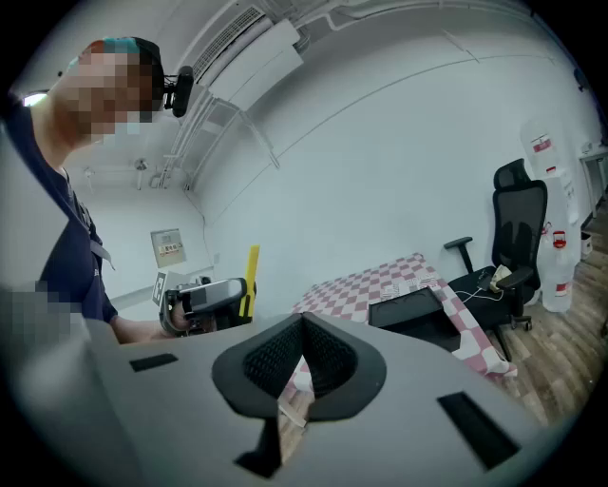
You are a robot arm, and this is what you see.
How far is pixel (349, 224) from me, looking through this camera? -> Approx. 115.4 cm.
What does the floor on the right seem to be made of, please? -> Wood or wood-look planks
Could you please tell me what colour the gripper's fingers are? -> The gripper's fingers are black.
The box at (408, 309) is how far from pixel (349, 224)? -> Approx. 85.1 cm.
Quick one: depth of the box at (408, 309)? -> Approx. 39.0 cm.
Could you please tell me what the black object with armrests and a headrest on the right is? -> It is an office chair.
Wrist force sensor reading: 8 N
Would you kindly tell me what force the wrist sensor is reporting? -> The wrist force sensor is reporting 8 N.
